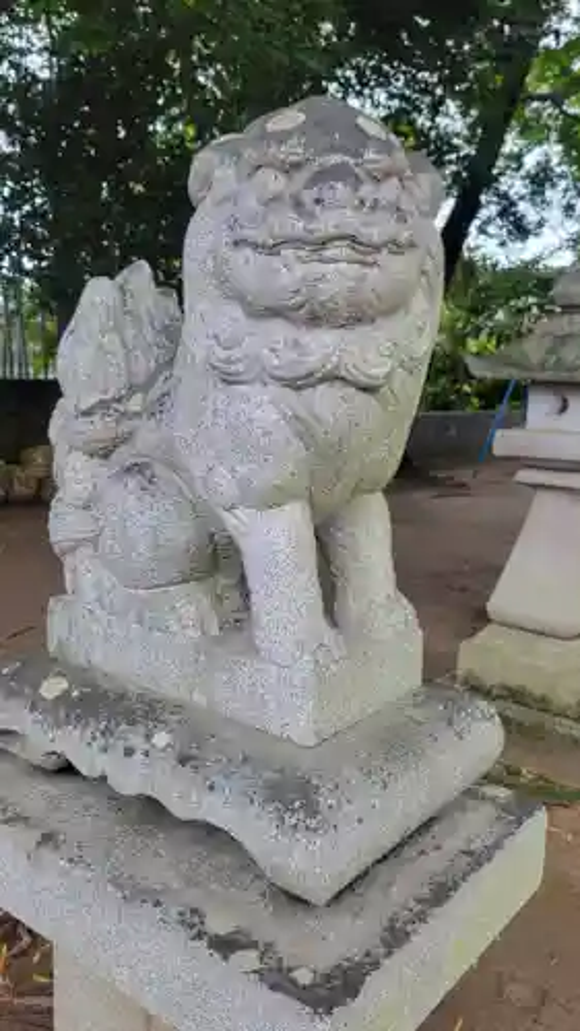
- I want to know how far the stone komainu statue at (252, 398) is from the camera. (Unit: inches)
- about 61.0 in
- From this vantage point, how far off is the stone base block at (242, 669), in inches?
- about 64.1 in
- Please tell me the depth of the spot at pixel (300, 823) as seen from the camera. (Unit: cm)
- about 150.5 cm
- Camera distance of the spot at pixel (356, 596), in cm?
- about 169.9 cm
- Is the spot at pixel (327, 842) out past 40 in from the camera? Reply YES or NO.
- YES
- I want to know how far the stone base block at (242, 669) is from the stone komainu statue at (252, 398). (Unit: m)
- about 0.312 m
